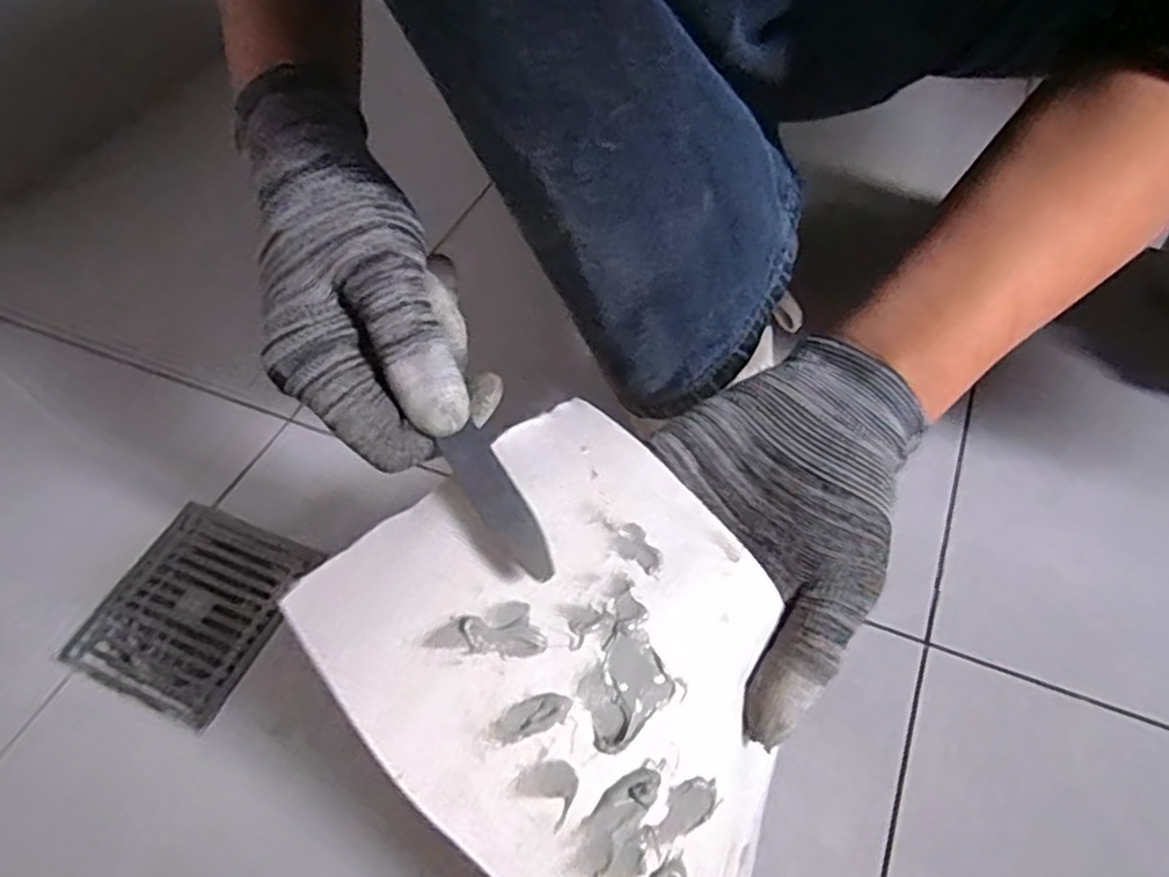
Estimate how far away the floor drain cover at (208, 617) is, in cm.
40.5
